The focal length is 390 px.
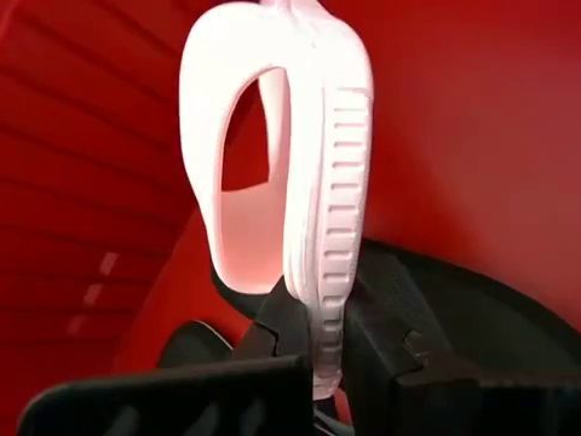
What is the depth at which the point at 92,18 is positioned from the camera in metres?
0.242

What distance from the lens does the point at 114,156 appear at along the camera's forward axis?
0.962 ft

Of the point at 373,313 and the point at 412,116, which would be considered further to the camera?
the point at 412,116

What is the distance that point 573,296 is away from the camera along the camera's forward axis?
0.208 metres

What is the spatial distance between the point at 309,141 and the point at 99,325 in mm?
347

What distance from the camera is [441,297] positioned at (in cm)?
22.6

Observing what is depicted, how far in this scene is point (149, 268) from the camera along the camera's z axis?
367 millimetres

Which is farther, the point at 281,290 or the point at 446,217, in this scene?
the point at 446,217

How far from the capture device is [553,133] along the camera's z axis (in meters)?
0.231

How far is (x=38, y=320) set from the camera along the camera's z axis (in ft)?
1.026

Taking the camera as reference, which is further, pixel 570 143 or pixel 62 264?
pixel 62 264

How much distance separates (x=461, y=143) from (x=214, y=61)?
18.9cm

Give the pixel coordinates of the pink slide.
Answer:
(287, 194)

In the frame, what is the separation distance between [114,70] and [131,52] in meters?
0.017

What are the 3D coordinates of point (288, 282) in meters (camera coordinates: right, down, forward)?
(0.000, 0.014, 0.087)

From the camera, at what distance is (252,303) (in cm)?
29.1

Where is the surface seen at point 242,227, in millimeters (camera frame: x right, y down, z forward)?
(-17, 3, 139)

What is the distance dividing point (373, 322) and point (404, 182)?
0.213 m
